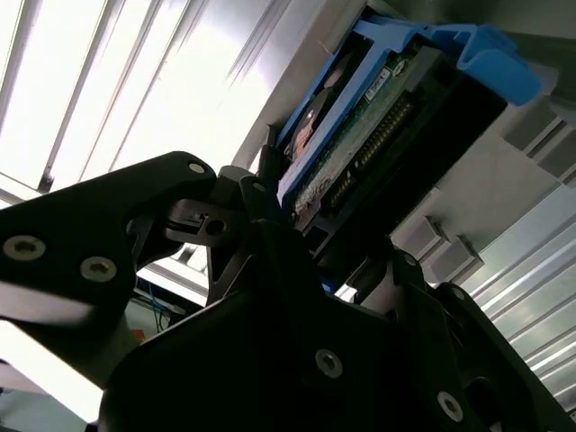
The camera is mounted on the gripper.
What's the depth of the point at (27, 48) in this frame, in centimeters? 21.8
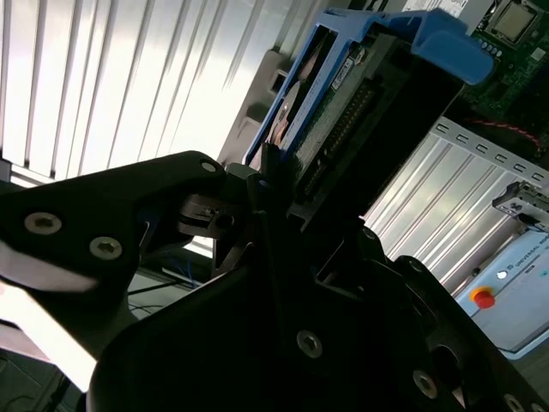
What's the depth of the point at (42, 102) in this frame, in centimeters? 46.8
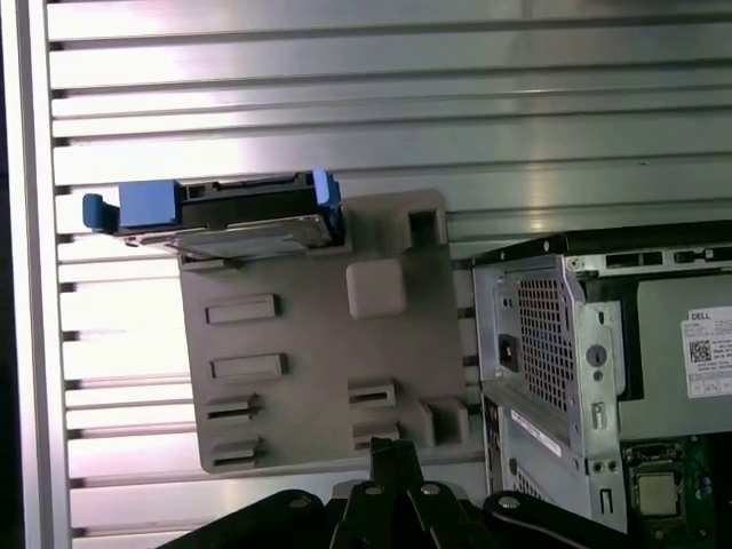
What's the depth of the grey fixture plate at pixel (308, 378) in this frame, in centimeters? 36.0
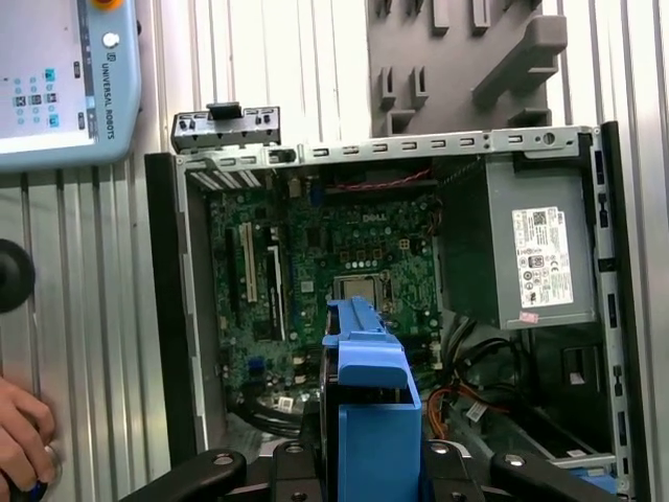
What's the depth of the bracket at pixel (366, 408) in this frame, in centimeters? 10.5
